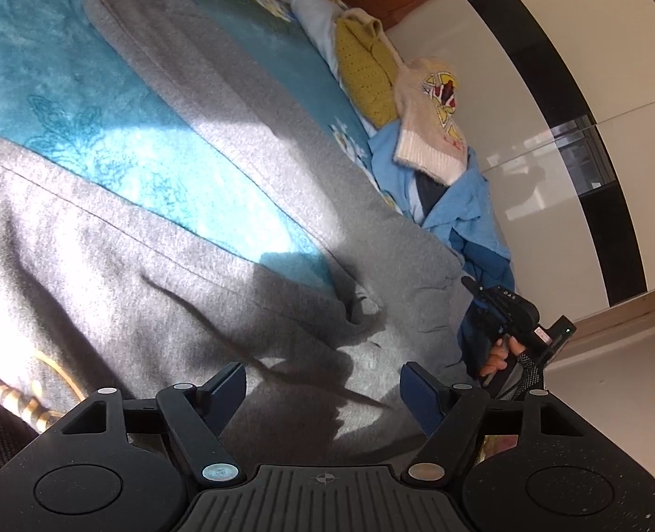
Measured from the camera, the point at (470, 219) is 0.61 meters away.
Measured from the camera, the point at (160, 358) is 0.18 meters away.
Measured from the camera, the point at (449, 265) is 0.52 meters away.
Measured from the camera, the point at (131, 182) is 0.20 meters away.
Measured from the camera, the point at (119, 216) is 0.19 meters away.
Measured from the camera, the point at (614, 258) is 1.48 meters away.
